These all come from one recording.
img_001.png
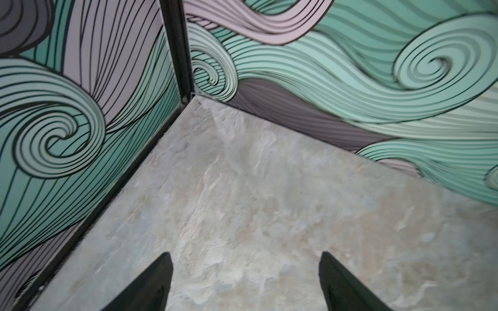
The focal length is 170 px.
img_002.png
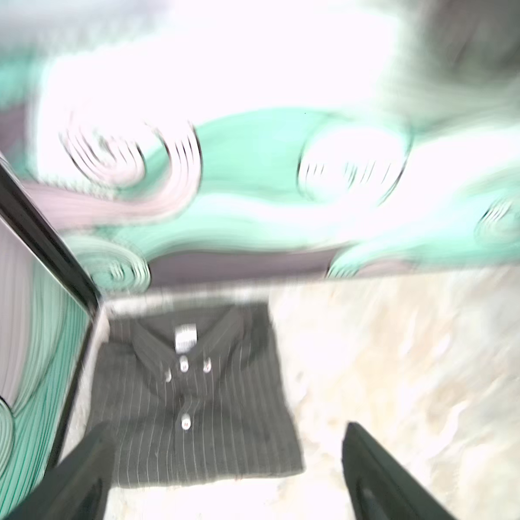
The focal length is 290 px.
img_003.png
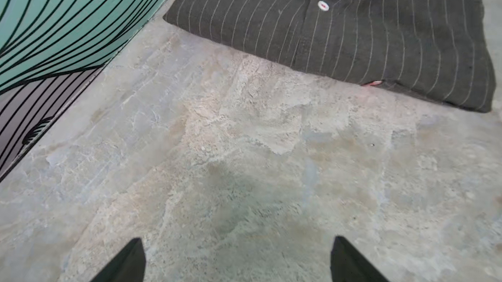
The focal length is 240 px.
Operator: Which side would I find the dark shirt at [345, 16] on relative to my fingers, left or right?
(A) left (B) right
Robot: B
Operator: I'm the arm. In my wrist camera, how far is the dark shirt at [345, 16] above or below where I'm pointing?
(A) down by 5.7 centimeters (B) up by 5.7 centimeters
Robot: B
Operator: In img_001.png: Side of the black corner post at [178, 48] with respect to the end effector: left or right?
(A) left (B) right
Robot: A
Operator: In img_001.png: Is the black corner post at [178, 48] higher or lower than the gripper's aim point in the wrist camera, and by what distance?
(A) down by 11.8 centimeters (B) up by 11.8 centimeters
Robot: B
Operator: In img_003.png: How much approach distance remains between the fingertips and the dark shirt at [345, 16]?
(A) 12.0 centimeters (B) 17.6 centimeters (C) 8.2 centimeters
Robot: B
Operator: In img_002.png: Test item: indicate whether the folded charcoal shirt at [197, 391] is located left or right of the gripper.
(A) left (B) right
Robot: A
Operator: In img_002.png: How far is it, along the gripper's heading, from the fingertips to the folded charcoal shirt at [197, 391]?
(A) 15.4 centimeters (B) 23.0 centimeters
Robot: B
